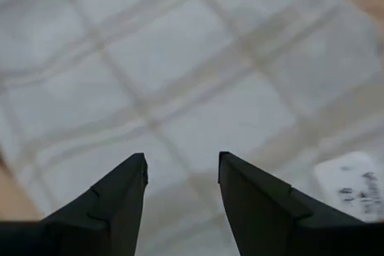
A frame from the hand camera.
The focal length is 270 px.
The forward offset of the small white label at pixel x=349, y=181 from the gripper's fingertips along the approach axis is 51 millimeters.
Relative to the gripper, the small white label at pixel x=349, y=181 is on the right.
